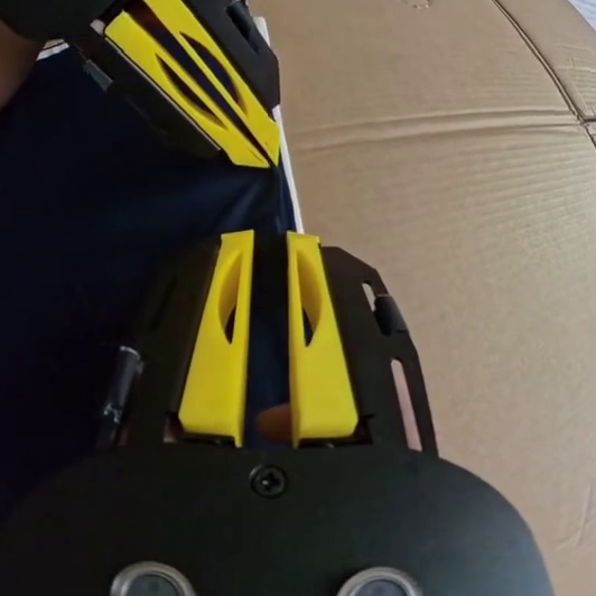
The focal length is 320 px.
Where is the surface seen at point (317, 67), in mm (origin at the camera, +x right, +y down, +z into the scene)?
(32, -287, 330)

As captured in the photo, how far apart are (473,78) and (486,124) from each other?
3.35 inches

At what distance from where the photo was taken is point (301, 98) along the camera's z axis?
322mm

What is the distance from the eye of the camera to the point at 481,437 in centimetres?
28.4

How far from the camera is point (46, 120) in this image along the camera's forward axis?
0.29m

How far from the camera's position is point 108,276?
0.879 feet

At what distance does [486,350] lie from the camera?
295 millimetres

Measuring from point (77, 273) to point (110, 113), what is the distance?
0.20 meters

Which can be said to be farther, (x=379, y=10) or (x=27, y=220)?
(x=379, y=10)

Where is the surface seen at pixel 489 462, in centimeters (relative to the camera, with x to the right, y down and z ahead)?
(19.9, 17.8, 28.1)

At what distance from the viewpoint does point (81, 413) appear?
0.830ft

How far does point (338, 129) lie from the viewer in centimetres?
31.9

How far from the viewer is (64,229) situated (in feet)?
0.89

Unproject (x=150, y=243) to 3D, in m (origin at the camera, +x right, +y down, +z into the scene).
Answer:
(-0.137, -0.048, 0.271)

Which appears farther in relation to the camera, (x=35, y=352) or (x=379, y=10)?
(x=379, y=10)

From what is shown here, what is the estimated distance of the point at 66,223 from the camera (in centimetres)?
27.3

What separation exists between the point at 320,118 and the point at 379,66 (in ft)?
0.42

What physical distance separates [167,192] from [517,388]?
1.353 ft

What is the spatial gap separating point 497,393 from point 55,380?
1.456 feet

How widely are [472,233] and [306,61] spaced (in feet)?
0.96
